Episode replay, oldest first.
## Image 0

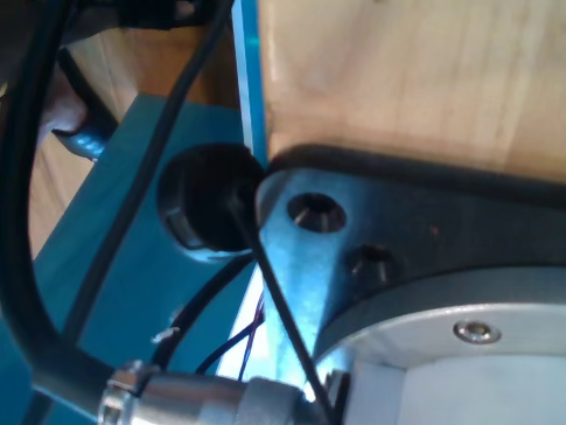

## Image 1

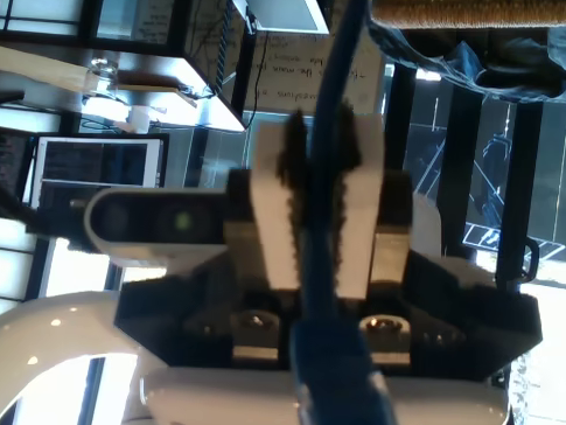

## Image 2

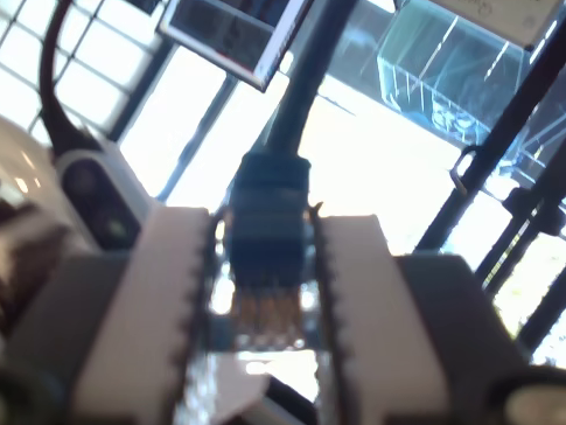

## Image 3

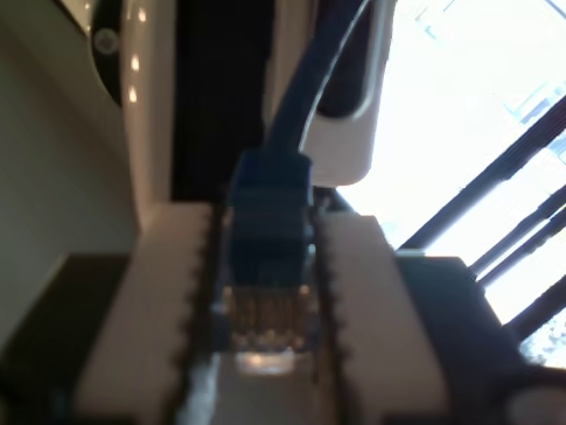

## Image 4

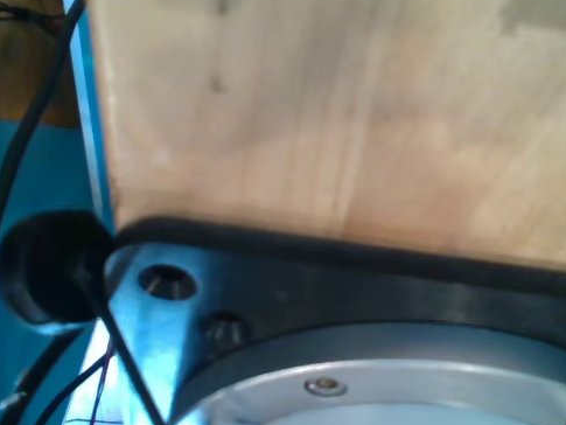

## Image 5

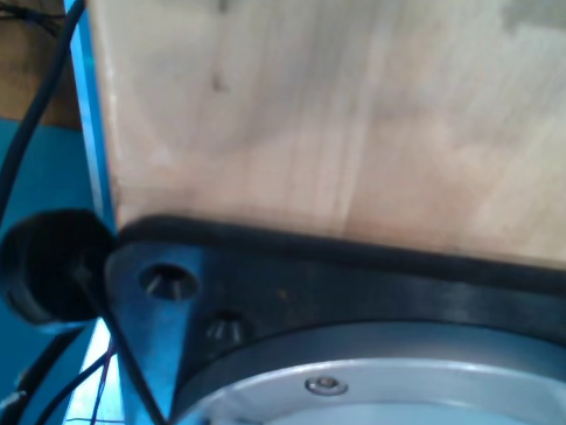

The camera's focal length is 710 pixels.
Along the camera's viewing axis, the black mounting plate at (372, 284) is 0.133m out.
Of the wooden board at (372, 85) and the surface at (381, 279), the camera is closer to the wooden board at (372, 85).
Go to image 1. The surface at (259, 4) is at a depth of 1.979m.
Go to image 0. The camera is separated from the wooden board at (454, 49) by 0.110m.
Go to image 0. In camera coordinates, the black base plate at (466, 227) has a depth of 0.130m.
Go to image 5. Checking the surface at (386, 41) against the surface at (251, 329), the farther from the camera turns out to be the surface at (251, 329).
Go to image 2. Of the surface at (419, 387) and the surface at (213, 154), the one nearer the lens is the surface at (419, 387).
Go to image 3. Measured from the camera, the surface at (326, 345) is 0.088m away.
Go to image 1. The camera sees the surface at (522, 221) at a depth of 2.325m.
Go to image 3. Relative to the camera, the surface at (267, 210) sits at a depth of 0.116m.
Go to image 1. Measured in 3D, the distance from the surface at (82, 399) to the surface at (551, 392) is 2.074m.
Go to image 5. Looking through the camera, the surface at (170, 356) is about 0.158m away.
